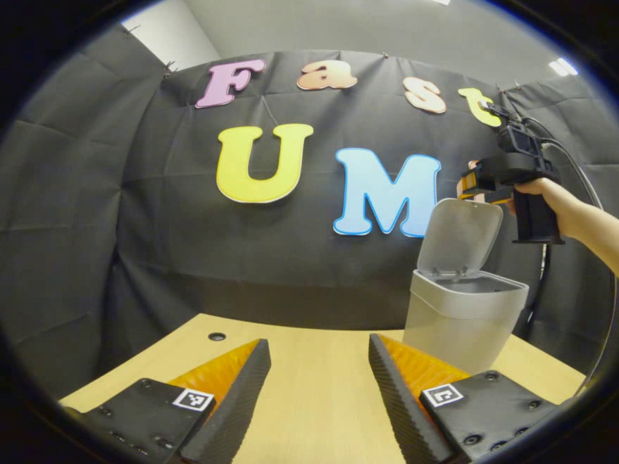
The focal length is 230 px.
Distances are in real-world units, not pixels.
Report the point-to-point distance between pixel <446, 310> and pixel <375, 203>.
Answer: Around 53.7 cm
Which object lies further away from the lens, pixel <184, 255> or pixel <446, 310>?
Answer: Pixel <184, 255>
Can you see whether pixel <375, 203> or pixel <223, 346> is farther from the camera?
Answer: Pixel <375, 203>
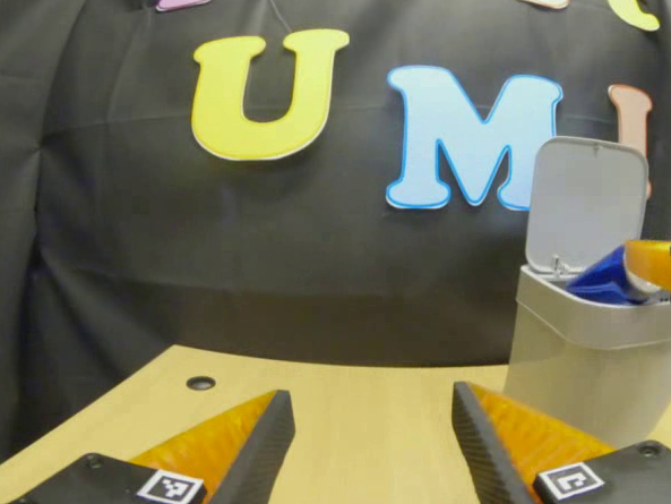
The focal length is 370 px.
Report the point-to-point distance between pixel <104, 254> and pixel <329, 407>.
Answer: Around 70.3 cm
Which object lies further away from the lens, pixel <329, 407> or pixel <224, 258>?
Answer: Pixel <224, 258>
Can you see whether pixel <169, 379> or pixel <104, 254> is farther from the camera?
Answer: Pixel <104, 254>
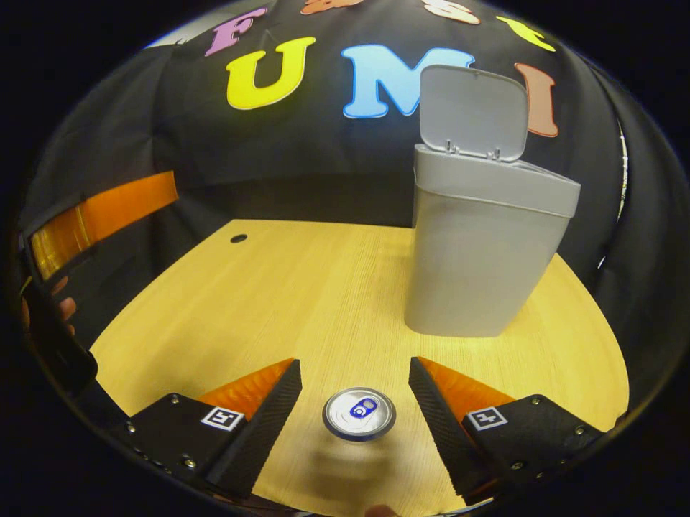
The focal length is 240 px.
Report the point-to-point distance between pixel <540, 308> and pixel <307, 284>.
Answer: Around 46.9 cm
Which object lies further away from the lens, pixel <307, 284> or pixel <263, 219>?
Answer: Pixel <263, 219>
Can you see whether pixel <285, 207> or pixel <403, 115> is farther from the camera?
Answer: Pixel <285, 207>
